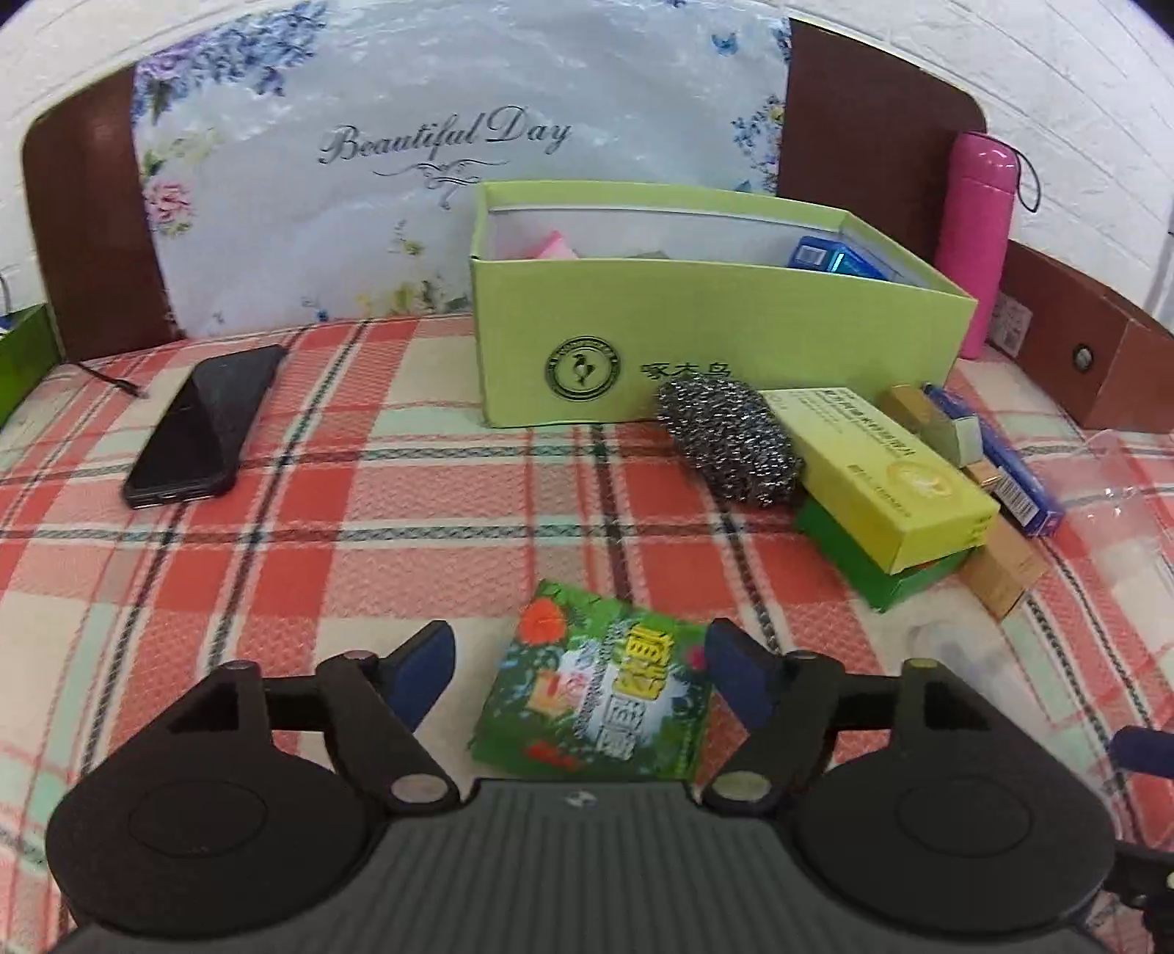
<question>Which way, left or right in the image, would the phone be shoved if the steel scourer were pushed straight into it?</question>
<answer>left</answer>
<question>To keep a napkin apart from the phone, which side of the photo, right or left, should it be placed on?</question>
<answer>right</answer>
<question>Is a leftward sweep from the image centre the one that risks meeting the yellow box seen at (888, 478)?</question>
<answer>no</answer>
